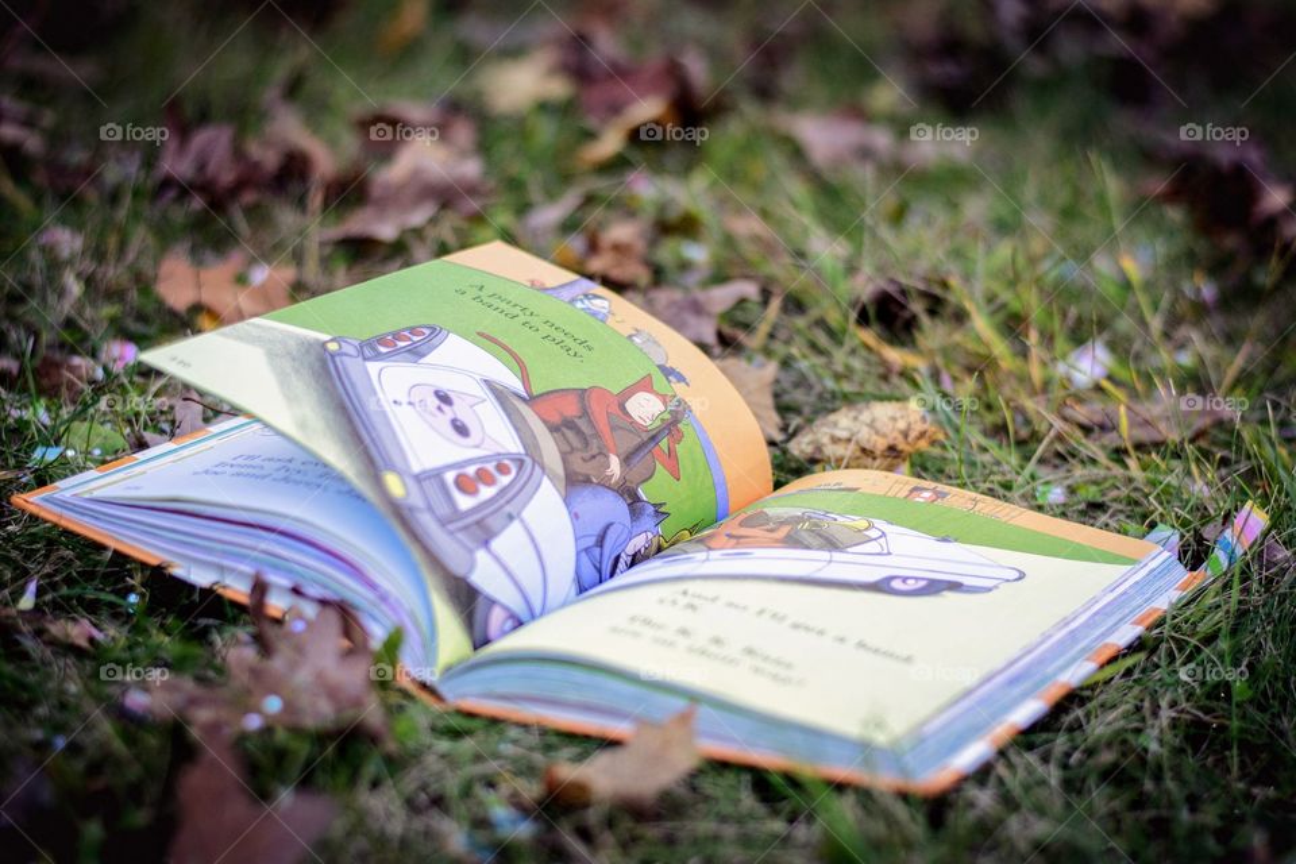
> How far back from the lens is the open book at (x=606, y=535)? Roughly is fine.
Somewhere near 54cm.
